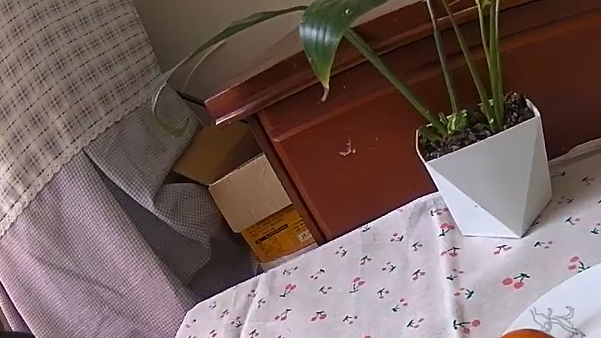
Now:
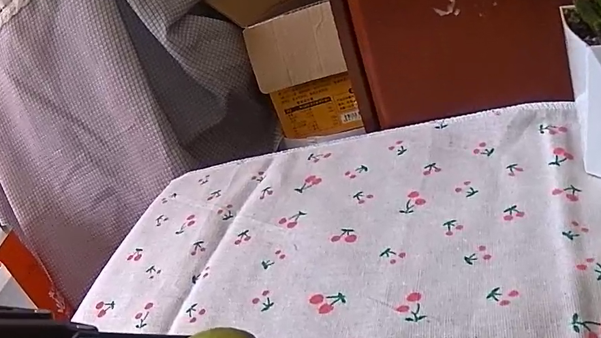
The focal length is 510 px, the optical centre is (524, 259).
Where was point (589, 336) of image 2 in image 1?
[464, 330]
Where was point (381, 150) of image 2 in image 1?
[330, 256]
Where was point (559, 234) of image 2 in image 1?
[445, 279]
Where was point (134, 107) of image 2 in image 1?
[142, 263]
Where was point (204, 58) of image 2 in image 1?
[185, 216]
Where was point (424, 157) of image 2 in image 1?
[359, 253]
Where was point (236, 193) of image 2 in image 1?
[240, 308]
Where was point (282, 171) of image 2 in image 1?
[268, 286]
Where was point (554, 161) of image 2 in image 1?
[441, 233]
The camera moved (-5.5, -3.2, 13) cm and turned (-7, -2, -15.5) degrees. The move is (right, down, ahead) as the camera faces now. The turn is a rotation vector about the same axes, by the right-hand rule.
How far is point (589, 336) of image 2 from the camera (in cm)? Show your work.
In image 1: (464, 330)
Lens distortion: small
With the camera's turn undone = (464, 330) rotated by (7, 2, 15.5) degrees = (474, 252)
Disparity in x = 474 - 589 = -115 px
Pixels from centre = 474 - 524 = -50 px
Depth = (focal length * move right - pixels from centre * move ahead) / disparity = (510 * (-5.5) - (-50) * 13) / (-115) = (-2805 - (-650)) / (-115) = -2155 / (-115) = 18.7 cm
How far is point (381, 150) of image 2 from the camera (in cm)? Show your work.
In image 1: (330, 256)
Lens distortion: too large to triangulate
Estimated depth: about 30.4 cm
